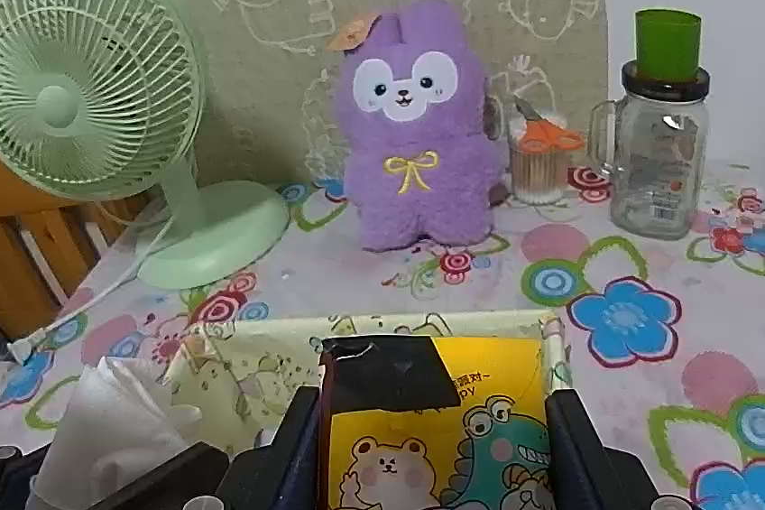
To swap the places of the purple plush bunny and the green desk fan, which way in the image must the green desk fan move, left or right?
right
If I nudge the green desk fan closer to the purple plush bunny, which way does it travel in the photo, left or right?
right
